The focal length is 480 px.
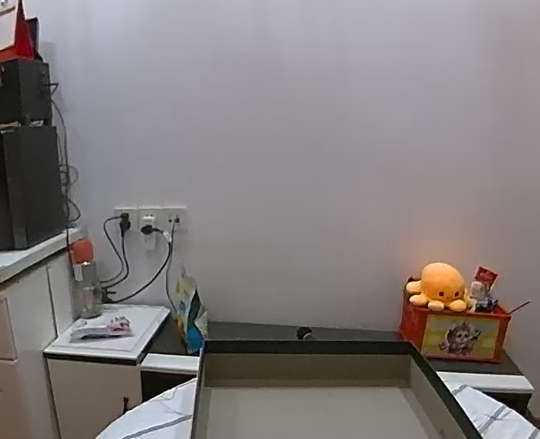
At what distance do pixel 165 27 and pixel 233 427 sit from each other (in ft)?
4.46

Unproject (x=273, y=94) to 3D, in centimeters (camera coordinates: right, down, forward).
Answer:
(2.3, -40.1, 151.7)

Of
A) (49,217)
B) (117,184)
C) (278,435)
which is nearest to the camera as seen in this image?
(278,435)

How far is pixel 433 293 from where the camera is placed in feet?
4.53

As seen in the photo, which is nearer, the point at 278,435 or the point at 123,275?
the point at 278,435

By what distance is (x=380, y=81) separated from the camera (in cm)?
149.6

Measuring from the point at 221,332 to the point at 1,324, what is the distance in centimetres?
69.8

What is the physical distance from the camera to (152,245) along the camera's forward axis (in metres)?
1.59

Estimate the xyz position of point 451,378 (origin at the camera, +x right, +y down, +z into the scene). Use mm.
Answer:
(540, 416, 1271)

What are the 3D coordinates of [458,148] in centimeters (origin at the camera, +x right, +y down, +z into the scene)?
(62.6, -26.0, 151.5)

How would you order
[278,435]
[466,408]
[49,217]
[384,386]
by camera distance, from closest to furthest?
[278,435]
[466,408]
[384,386]
[49,217]

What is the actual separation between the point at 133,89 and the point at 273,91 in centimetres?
45.0

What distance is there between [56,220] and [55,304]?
286 millimetres

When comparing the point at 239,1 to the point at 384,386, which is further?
the point at 239,1

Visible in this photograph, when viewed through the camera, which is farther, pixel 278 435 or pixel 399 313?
pixel 399 313

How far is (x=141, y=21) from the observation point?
4.901 feet

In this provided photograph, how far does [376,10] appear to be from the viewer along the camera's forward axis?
1.46 m

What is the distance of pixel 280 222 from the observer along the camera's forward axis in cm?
157.3

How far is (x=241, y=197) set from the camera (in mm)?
1567

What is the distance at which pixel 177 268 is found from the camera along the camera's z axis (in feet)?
5.26

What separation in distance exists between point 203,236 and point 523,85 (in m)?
1.25

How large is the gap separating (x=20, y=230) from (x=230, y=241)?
2.181ft

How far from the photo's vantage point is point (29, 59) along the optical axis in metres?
1.30
